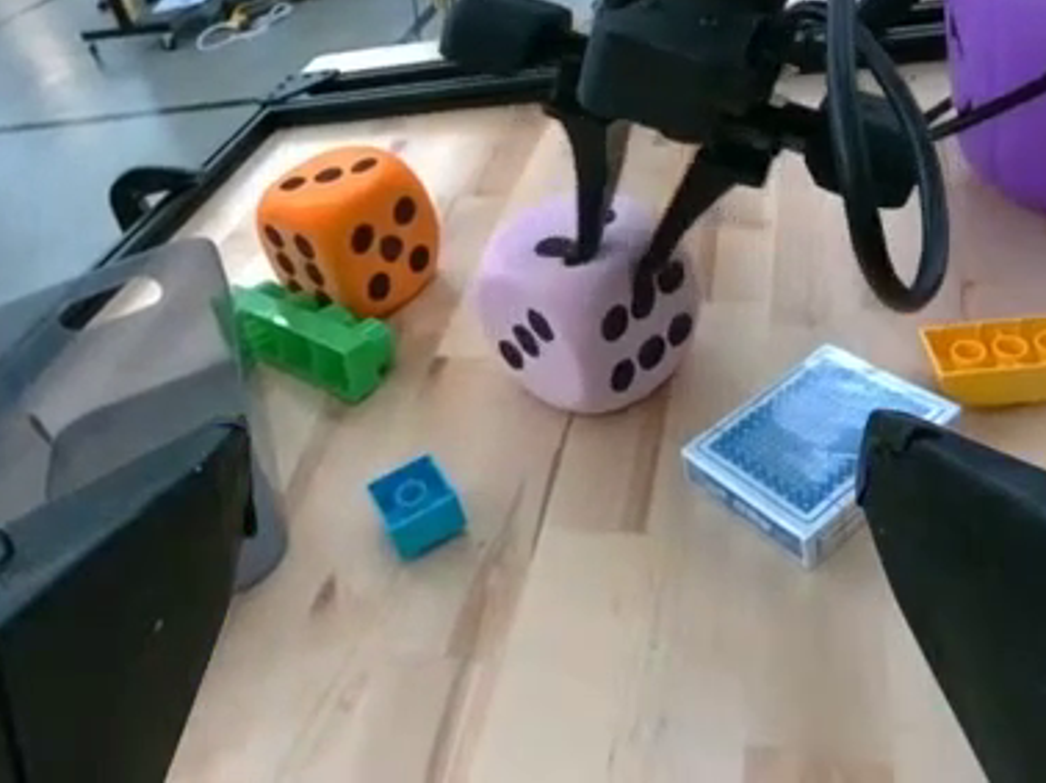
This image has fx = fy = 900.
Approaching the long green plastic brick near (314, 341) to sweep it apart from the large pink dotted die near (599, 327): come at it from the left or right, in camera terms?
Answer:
Right
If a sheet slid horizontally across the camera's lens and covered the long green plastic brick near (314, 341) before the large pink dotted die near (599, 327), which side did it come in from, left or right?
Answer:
Left
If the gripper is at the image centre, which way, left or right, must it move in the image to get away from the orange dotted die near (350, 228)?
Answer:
Right
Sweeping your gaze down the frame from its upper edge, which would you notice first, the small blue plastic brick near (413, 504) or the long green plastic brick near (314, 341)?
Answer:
The long green plastic brick
